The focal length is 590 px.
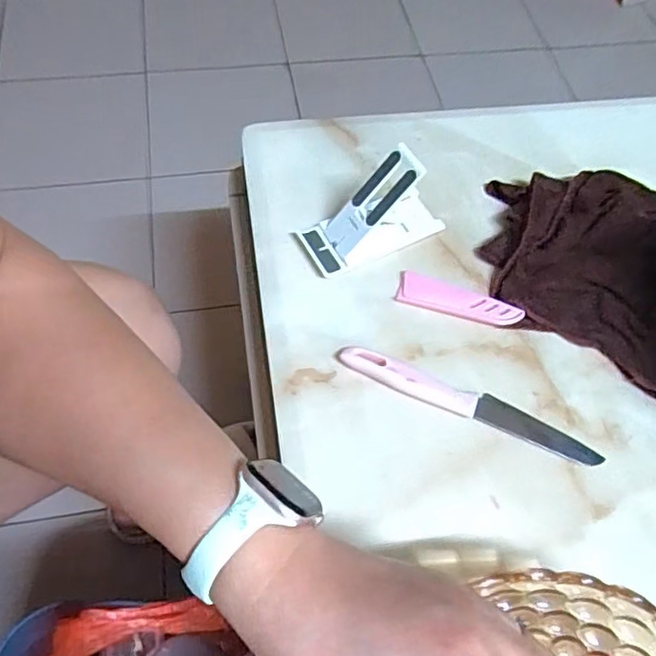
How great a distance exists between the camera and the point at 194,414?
0.937ft

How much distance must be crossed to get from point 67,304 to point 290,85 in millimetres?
1185

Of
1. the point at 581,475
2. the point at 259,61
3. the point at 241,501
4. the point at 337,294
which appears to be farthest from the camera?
the point at 259,61

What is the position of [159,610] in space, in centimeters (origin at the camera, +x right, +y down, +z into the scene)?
(-12.0, 20.0, 41.1)

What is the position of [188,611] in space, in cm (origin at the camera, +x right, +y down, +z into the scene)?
(-10.1, 20.6, 42.2)

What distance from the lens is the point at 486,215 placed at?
1.715ft

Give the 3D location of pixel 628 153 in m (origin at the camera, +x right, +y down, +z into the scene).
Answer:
(0.286, -0.166, 0.565)

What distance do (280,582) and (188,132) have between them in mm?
1353

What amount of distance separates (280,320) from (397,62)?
1085 mm

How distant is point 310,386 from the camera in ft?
1.406

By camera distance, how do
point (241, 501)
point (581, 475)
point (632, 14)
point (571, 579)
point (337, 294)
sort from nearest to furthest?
point (241, 501)
point (571, 579)
point (581, 475)
point (337, 294)
point (632, 14)

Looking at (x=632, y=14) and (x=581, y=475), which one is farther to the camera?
(x=632, y=14)

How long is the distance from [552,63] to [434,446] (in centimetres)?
130.0

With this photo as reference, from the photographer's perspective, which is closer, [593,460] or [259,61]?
[593,460]

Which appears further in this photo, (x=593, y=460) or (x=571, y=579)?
(x=593, y=460)

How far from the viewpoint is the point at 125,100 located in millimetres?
1327

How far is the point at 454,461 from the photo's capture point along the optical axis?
16.12 inches

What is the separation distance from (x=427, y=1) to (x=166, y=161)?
84.7 centimetres

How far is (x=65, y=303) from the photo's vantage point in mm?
287

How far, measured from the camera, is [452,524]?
1.273ft

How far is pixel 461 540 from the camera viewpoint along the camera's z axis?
38.3 centimetres

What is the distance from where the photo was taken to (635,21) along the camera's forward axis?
1.458m

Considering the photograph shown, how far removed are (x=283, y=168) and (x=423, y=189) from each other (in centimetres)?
12.7
